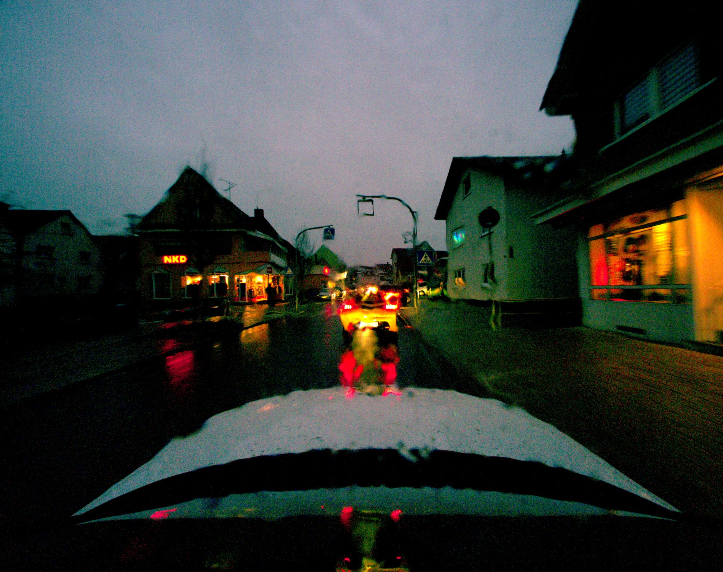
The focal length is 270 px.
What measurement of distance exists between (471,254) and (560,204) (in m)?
9.00

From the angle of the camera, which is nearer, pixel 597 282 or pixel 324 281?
pixel 597 282

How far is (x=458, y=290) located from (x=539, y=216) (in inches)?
415

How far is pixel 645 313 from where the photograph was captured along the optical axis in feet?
19.9

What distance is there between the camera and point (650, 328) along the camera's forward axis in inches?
234

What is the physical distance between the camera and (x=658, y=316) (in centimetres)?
577

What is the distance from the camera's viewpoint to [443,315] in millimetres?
12503

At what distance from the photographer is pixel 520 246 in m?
12.3

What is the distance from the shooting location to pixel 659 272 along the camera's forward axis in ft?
19.3

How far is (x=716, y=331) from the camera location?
4800 millimetres

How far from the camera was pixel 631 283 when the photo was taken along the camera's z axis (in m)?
6.46

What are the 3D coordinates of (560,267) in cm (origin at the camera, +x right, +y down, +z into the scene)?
(883, -73, 1230)

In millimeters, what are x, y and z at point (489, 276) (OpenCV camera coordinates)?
(6445, -381, 14135)

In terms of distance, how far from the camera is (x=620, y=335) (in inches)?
256

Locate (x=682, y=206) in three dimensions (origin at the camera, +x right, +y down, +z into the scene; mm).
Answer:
(5838, -1423, 4990)

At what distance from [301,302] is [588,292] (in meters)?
19.8

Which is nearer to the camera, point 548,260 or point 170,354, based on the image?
point 170,354

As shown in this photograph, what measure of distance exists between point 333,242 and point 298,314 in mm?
5816

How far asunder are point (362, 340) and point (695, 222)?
23.7 ft

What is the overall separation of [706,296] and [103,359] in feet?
40.9

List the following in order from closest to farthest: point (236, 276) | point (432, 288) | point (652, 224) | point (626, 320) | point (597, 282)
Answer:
point (652, 224), point (626, 320), point (597, 282), point (432, 288), point (236, 276)

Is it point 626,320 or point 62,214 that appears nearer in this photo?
point 626,320

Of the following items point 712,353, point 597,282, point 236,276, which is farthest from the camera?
point 236,276
